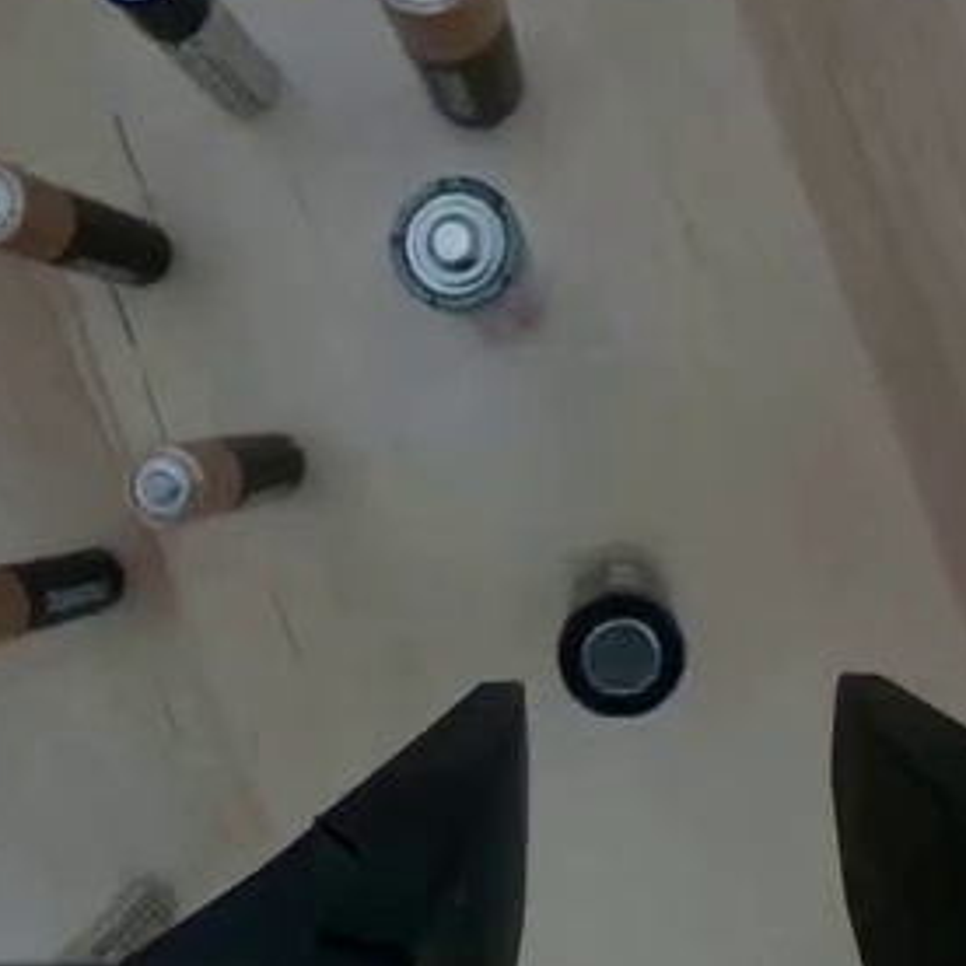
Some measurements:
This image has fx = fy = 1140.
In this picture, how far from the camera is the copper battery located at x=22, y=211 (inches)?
Roughly 5.0 inches.

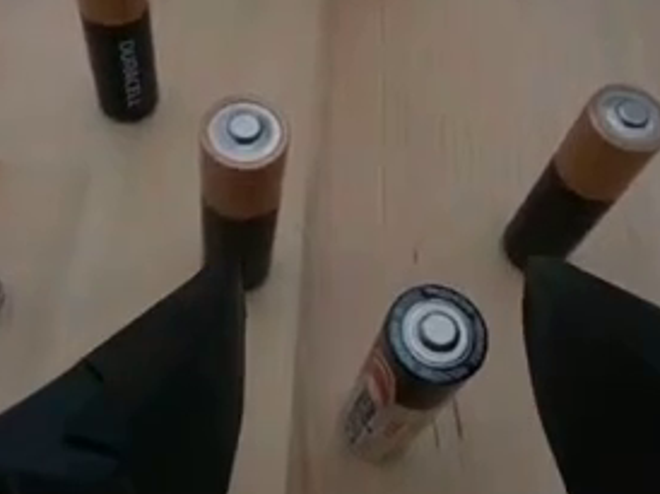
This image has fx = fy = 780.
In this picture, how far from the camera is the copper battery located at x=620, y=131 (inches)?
Roughly 5.1 inches.

